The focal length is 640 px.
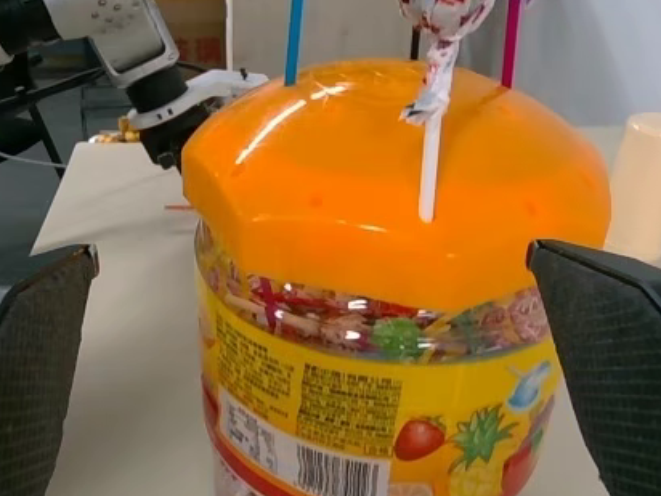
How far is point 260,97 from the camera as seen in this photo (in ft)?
0.716

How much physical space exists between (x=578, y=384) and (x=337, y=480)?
12.4 cm

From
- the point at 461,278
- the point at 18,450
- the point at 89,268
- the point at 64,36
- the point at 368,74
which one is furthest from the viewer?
the point at 64,36

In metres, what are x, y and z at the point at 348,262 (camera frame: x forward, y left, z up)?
(0.166, -0.005, -0.004)

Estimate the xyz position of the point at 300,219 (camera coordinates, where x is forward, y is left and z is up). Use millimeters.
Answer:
(167, 8, 8)

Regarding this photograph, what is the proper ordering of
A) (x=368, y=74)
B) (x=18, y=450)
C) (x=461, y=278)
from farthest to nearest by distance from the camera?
(x=368, y=74), (x=461, y=278), (x=18, y=450)

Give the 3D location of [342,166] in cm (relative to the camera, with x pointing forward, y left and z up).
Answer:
(17.7, -0.3, 2.3)

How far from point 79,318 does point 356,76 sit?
0.150 metres

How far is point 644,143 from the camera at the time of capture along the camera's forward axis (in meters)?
0.511

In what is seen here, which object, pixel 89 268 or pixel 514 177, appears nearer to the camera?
pixel 89 268

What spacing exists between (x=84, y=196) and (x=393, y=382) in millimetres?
482

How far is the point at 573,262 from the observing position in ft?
0.312

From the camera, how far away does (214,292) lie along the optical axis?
204mm

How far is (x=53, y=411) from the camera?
0.083 meters

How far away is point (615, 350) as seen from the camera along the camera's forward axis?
0.083 m

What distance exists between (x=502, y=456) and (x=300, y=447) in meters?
0.063

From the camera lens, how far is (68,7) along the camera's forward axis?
15.43 inches

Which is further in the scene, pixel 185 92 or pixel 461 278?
pixel 185 92

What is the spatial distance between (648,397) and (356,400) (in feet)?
0.375

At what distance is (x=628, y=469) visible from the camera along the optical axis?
7.9cm

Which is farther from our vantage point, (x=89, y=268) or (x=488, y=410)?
(x=488, y=410)

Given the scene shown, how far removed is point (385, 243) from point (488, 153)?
0.151 feet

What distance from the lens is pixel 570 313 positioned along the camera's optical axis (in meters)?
0.096
